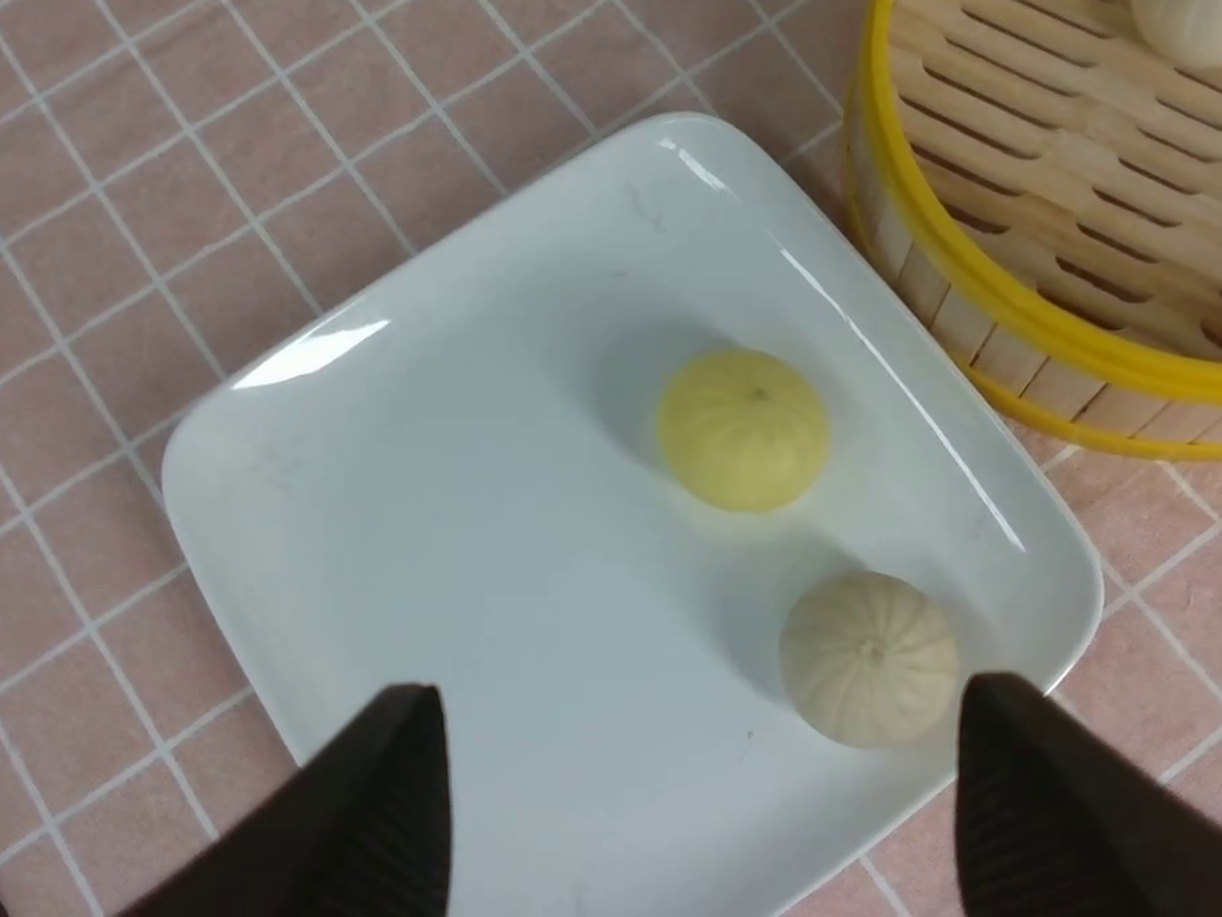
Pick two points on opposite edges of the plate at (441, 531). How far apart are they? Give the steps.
Actual size ≈ 25.0 cm
Edge pixels: (397, 271), (855, 855)
Apparent size = √((855 − 397)² + (855 − 271)²) = 742 px
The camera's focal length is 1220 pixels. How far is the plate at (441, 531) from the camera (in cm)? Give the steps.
Distance = focal length × actual size ÷ apparent size = 1220 × 25.0 ÷ 742 = 41.1 cm
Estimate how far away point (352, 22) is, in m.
0.492
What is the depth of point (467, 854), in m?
0.383
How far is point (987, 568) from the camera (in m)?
0.398
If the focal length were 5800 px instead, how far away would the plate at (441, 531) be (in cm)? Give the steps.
Distance = focal length × actual size ÷ apparent size = 5800 × 25.0 ÷ 742 = 195.4 cm
